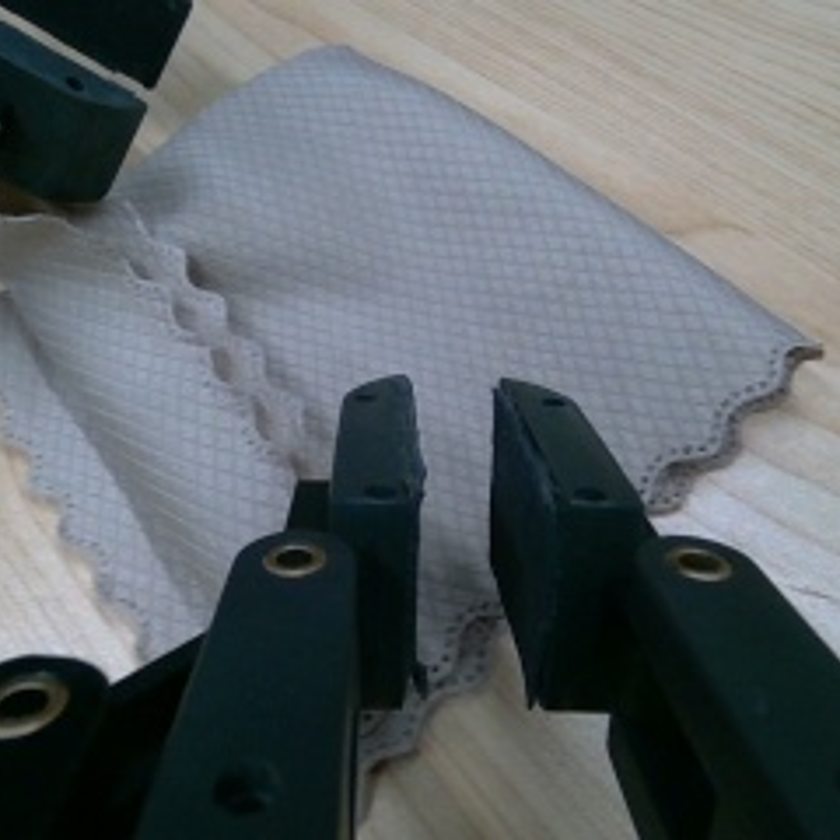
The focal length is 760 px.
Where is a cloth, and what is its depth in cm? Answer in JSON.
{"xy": [404, 225], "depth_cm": 15.7}
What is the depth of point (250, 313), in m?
0.156
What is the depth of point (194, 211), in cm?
15.7
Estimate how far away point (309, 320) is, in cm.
15.4
